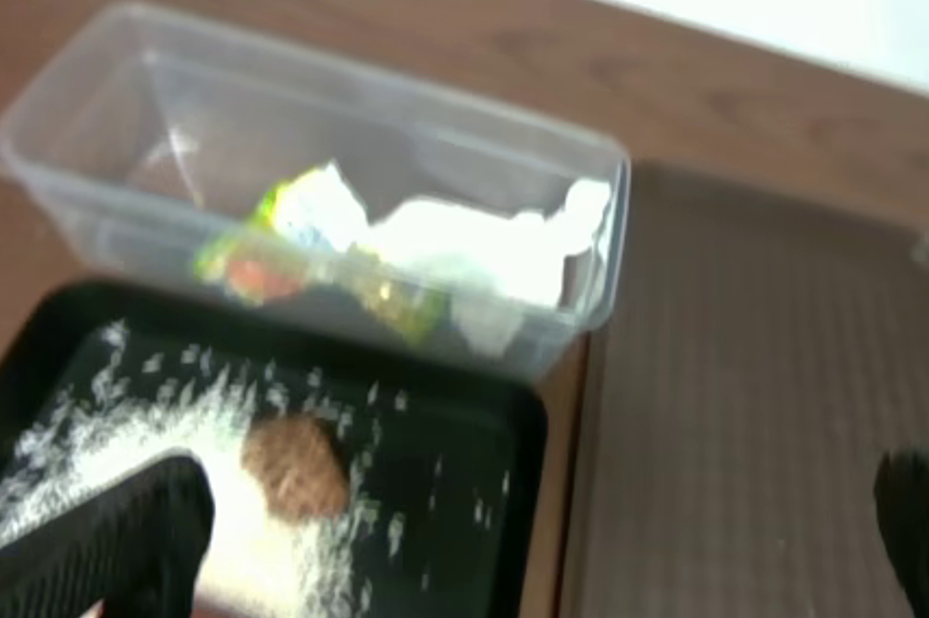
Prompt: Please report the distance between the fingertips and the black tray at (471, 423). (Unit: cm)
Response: 32.4 centimeters.

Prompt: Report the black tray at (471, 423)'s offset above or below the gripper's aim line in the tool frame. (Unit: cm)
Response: Down by 20.4 centimeters.

